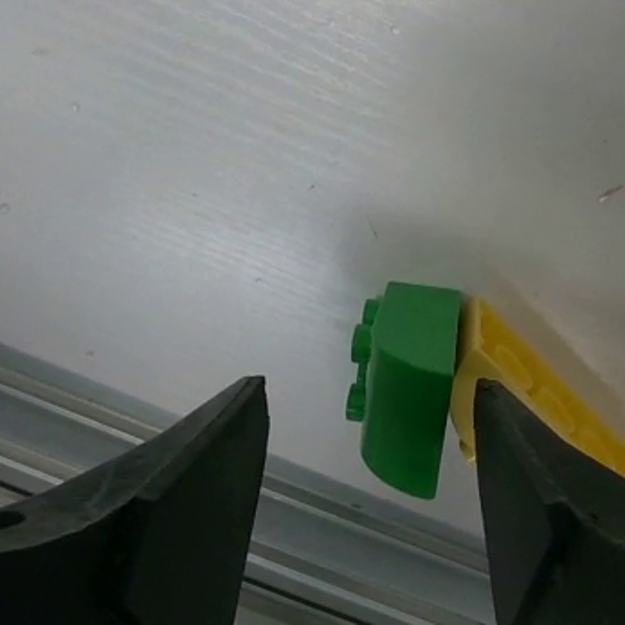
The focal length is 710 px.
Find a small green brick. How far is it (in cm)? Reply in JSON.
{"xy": [406, 337], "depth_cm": 15.7}
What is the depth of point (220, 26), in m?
0.17
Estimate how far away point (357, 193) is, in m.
0.18
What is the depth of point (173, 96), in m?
0.17
